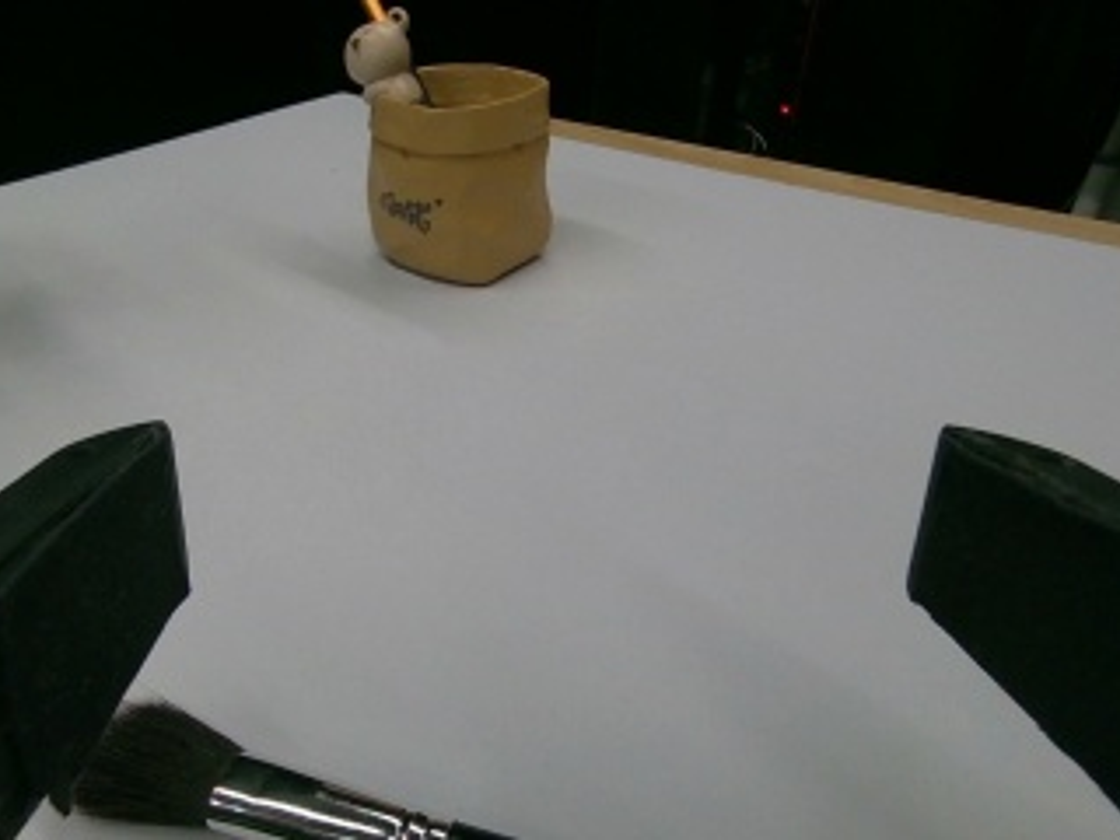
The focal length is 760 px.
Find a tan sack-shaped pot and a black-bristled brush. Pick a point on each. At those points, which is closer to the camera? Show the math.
Tan sack-shaped pot: pixel (456, 173), depth: about 30.7 cm
Black-bristled brush: pixel (166, 775), depth: about 14.8 cm
Depths: 14.8 < 30.7
Answer: black-bristled brush
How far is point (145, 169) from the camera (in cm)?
49.5
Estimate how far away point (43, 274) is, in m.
0.368
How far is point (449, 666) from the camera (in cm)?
17.6
